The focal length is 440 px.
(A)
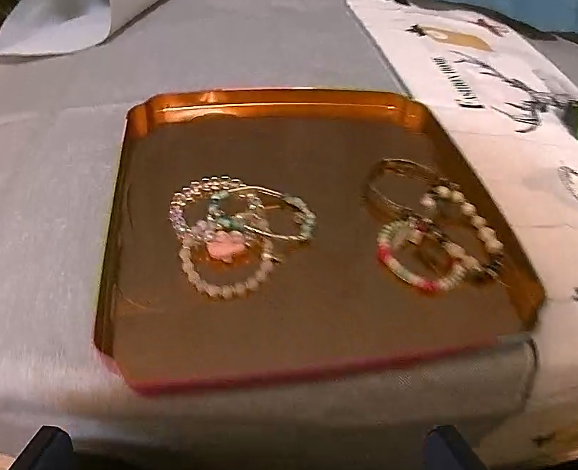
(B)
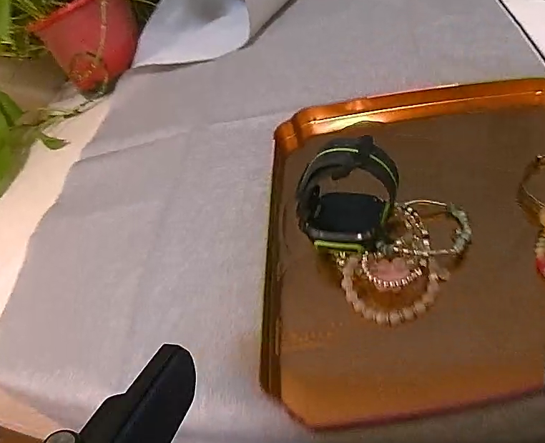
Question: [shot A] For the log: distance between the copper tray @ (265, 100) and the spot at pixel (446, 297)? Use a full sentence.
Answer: Taking depth into account, the copper tray @ (265, 100) and the spot at pixel (446, 297) are 8.8in apart.

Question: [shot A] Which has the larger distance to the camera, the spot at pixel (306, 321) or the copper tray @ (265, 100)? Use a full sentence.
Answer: For the spot at pixel (306, 321) versus the copper tray @ (265, 100), the deeper object is the copper tray @ (265, 100).

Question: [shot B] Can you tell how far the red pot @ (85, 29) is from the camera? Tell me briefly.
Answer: The camera is separated from the red pot @ (85, 29) by 19.5in.

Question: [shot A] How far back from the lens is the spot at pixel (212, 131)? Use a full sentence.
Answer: Relative to the camera, the spot at pixel (212, 131) sits at a depth of 13.6in.

